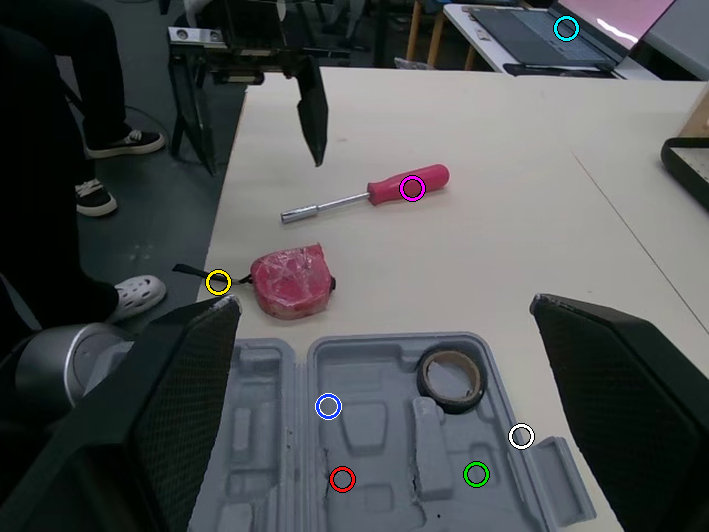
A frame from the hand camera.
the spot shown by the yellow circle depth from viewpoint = 334 millimetres.
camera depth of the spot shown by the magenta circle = 418 millimetres.
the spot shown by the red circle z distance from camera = 236 millimetres.
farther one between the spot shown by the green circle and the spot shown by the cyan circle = The spot shown by the cyan circle.
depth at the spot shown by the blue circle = 264 millimetres.
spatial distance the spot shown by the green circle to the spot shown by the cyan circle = 1214 millimetres.
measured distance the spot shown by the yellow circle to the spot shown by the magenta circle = 201 millimetres.
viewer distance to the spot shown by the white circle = 243 millimetres.
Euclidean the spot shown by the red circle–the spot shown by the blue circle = 43 millimetres.
